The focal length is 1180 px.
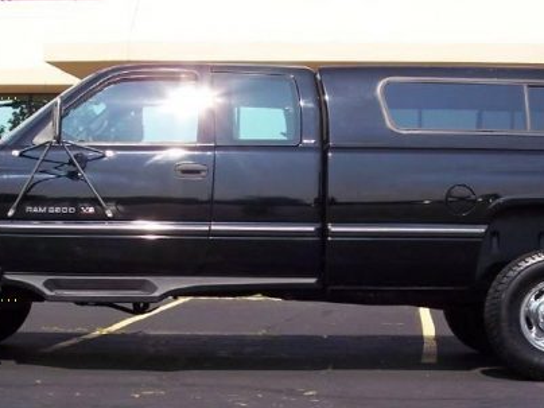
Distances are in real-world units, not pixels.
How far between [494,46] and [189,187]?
11284mm

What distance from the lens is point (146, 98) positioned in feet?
27.5

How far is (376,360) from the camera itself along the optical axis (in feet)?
29.9

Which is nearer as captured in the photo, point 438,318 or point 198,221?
point 198,221

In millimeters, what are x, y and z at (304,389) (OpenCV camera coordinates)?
(214, 1203, 7642)

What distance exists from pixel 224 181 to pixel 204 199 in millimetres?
189

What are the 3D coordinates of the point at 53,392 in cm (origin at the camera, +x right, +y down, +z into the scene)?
(-138, 119, 743)

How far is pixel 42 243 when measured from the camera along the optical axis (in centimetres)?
812

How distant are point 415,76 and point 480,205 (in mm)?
1062

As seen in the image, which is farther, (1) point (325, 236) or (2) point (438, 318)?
(2) point (438, 318)

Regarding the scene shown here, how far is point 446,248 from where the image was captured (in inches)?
320

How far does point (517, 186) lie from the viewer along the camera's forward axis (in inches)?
320

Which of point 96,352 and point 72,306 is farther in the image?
point 72,306

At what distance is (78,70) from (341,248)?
1272 cm

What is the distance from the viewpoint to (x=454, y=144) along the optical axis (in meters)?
8.20

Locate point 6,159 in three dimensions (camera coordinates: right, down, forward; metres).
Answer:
(-1.84, -0.31, 8.23)

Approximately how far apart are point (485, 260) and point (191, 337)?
10.4 ft

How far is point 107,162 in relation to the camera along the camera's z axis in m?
8.16

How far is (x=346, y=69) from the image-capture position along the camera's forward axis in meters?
8.43

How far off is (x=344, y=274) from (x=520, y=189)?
4.40ft

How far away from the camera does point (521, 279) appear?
8070 millimetres
